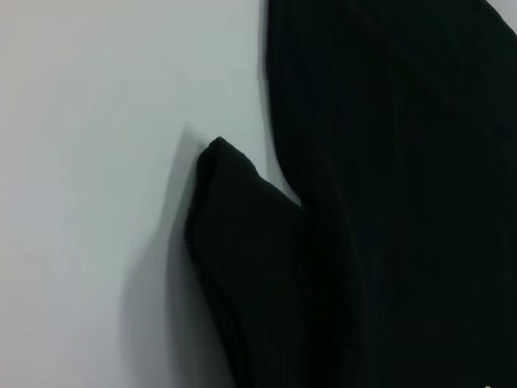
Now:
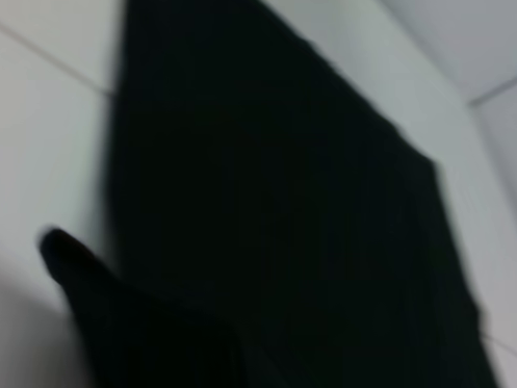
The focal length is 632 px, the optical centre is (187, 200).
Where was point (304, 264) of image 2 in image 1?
[455, 180]
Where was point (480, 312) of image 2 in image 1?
out of view
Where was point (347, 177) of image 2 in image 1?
[495, 102]
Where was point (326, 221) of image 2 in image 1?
[475, 141]
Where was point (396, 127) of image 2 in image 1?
out of view
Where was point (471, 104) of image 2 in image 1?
out of view
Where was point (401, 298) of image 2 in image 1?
out of view
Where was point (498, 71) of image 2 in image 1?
out of view
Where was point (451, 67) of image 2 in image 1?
out of view
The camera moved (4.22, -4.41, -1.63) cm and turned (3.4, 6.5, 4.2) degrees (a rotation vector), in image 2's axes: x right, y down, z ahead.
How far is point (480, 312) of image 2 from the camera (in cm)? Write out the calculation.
In image 1: out of view, so can't triangulate
Depth by eye ≈ 67.4 cm
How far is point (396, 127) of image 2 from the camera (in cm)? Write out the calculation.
In image 1: out of view, so can't triangulate
Depth by eye ≈ 75.9 cm
